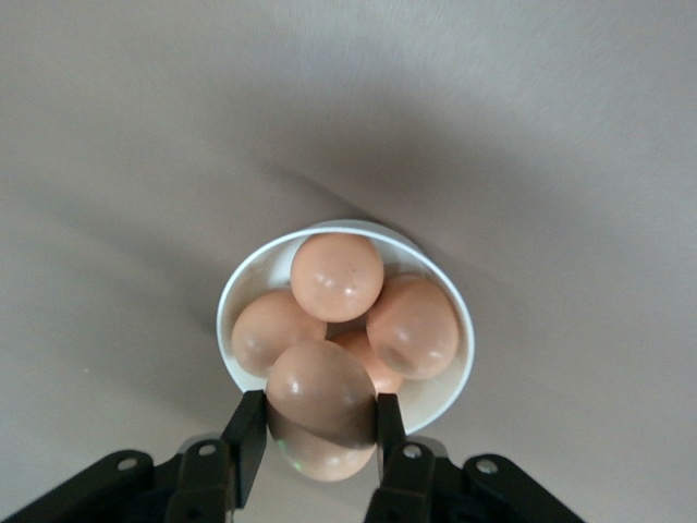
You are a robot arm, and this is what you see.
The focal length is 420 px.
To grasp the egg at (x=338, y=272), what opening width is needed?
about 40 millimeters
Quick one: depth of the egg at (x=338, y=272)?
about 172 millimeters
